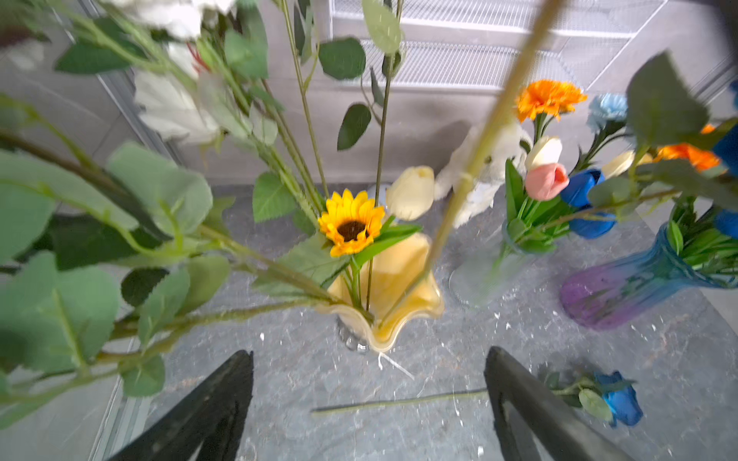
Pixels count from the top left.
Input: How far must the fingertips go to be at the cream tulip at x=411, y=193 in centimetres?
Output: roughly 12.9 centimeters
Input: How far must the fingertips go to be at the sunflower at x=351, y=227 in centimetres?
Output: roughly 17.7 centimeters
